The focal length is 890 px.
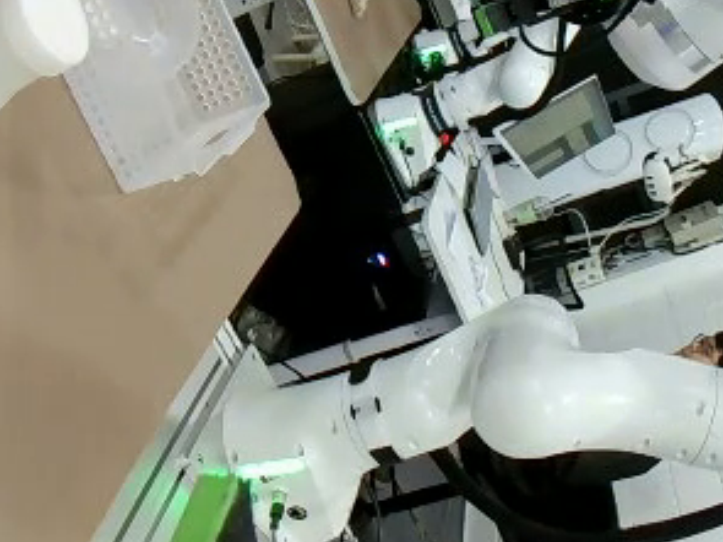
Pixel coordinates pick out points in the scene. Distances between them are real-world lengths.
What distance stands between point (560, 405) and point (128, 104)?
465 mm

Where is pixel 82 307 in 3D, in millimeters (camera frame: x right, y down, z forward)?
(-199, 26, 610)

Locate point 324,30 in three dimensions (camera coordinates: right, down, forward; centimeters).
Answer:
(-8.5, -49.9, 180.9)

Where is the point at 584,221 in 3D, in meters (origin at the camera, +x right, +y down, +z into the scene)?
(1.219, -0.269, 4.756)

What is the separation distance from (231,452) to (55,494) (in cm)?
43.7

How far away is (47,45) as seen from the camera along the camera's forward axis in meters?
0.365

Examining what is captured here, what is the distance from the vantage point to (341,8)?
6.524 ft

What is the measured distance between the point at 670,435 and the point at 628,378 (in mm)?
75

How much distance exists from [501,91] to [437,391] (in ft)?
3.793

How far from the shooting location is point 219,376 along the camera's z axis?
100.5 cm

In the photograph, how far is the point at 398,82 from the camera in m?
2.359

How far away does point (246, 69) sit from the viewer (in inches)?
32.55

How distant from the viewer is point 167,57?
0.809 meters

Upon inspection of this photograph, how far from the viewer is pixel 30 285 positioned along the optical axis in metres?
0.563

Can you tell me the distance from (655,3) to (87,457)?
1.964ft

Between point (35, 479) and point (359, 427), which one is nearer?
point (35, 479)

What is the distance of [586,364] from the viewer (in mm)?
828

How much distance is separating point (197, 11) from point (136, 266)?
0.272 m

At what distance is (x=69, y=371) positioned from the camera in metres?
0.574
